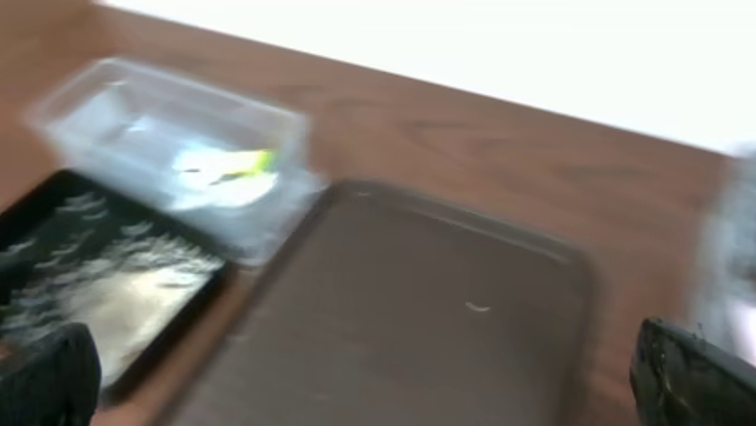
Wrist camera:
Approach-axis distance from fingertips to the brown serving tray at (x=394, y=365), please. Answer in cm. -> 28.3 cm in the pointing direction.
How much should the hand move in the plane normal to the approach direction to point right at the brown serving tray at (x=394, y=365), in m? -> It's 0.033 m to the right and 0.276 m down.
